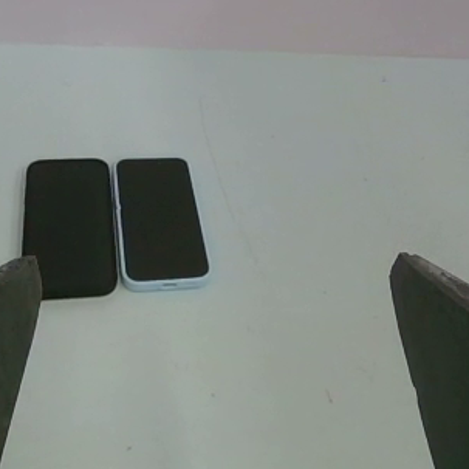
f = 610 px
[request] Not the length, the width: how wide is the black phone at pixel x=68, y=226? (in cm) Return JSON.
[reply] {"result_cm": 7.5}
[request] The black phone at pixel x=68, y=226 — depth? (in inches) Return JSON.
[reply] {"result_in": 20.4}
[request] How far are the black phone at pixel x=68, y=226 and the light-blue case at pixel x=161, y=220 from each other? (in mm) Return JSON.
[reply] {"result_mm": 80}
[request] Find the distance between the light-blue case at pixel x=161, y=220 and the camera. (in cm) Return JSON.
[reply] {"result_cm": 53.8}
